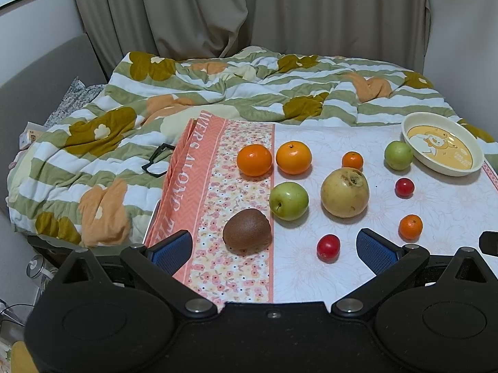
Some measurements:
The real width of the fuzzy brown kiwi is roughly 6 cm.
Between the fuzzy brown kiwi and the rumpled quilted blanket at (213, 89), the lens is nearest to the fuzzy brown kiwi.
The 3D distance between the rumpled quilted blanket and the fuzzy brown kiwi at (247, 231) comes to 87 cm.
